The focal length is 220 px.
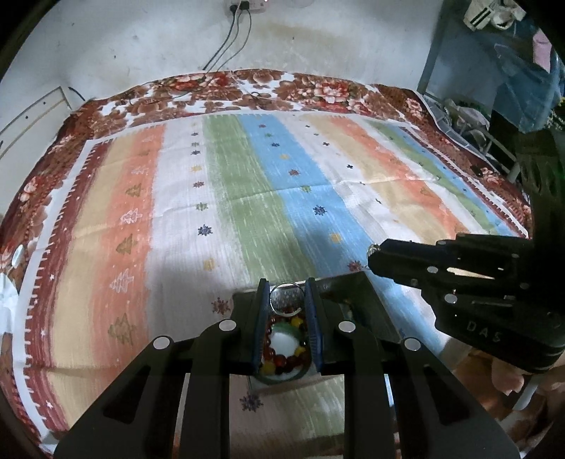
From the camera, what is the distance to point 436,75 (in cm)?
91.9

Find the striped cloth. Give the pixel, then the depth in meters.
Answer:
(247,198), 0.366 meters

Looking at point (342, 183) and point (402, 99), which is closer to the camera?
point (342, 183)

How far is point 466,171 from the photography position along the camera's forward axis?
67.1 cm

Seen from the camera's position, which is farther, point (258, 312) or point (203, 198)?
point (203, 198)

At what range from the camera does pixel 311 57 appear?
83.7 centimetres

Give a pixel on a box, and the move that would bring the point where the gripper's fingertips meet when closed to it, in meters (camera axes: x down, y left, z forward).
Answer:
(353, 300), offset (0.044, -0.079, 0.108)

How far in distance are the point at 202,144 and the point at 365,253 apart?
0.432 m

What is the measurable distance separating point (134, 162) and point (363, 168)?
55.0 cm

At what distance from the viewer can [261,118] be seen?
60.4cm

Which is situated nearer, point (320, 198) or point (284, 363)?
point (284, 363)

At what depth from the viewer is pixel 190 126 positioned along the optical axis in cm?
52.7

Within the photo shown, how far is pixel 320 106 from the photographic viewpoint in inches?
31.05

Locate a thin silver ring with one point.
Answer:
(287, 298)

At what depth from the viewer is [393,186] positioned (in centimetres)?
46.3

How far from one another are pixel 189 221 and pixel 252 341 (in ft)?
0.929

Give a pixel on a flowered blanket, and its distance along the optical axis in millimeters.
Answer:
(219,95), 701 millimeters

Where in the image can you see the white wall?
(141, 42)

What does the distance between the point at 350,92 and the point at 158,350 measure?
44.48 inches

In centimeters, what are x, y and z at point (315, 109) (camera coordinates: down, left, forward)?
(-48.6, -11.3, 75.0)

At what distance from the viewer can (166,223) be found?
0.999ft

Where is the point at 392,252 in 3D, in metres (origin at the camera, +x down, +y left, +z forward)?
(0.013, -0.073, 0.136)
